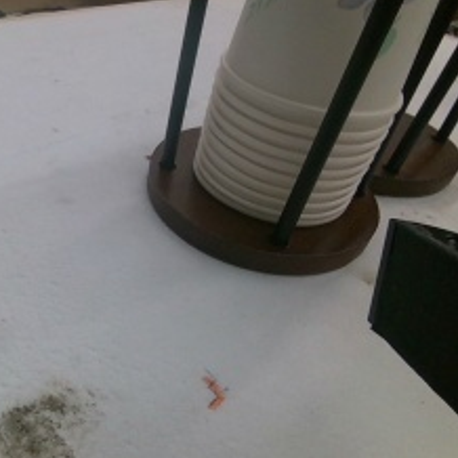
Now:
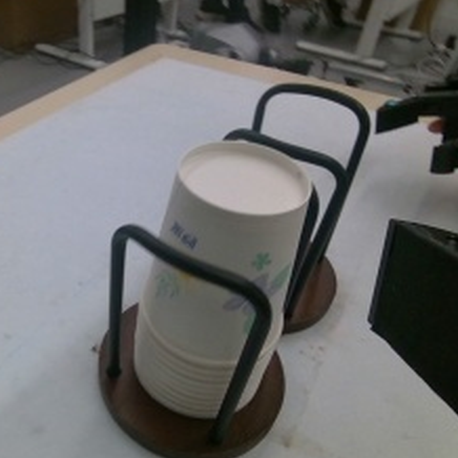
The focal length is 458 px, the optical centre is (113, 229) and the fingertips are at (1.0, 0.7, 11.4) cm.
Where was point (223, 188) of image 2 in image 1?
out of view
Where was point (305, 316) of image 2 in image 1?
[415, 176]
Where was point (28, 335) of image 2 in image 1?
[78, 133]
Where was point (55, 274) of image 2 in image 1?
[121, 99]
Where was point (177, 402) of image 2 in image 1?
[236, 187]
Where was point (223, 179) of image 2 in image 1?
out of view
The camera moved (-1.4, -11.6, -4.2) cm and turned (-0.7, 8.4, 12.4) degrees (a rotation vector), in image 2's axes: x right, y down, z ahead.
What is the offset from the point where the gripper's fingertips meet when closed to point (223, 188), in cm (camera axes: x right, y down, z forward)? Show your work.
In image 1: out of view, so can't triangulate
Estimated depth ~ 18.1 cm
Right of the camera = (x - centre x) * depth / focal length = (223 - 113) * 18.1 / 458 = 4.3 cm
Down from the camera = (y - centre y) * depth / focal length = (188 - 229) * 18.1 / 458 = -1.6 cm
Offset = (right, down, depth) - fingertips = (4.3, -1.6, 18.1) - (1.0, 0.7, 11.4) = (3.3, -2.3, 6.7) cm
Between the fingers? no
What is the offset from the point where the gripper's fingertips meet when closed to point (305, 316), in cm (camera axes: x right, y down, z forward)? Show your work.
In image 1: (415, 176)
Lens distortion: small
Without the rotation = (415, 176) rotated by (0.7, -8.4, -12.4) degrees = (311, 123)
Parallax in y = 123 - 316 = -193 px
Pixels from centre = 123 - 229 = -106 px
Depth = (focal length * move down - pixels from centre * move ahead) / parallax = (458 * (-11.6) - (-106) * (-4.2)) / (-193) = (-5312.8 - 445.2) / (-193) = -5758 / (-193) = 29.8 cm
Right of the camera = (x - centre x) * depth / focal length = (305 - 113) * 29.8 / 458 = 12.5 cm
Down from the camera = (y - centre y) * depth / focal length = (316 - 229) * 29.8 / 458 = 5.7 cm
Offset = (right, down, depth) - fingertips = (12.5, 5.7, 29.8) - (1.0, 0.7, 11.4) = (11.5, 5.0, 18.4) cm
Between the fingers? no
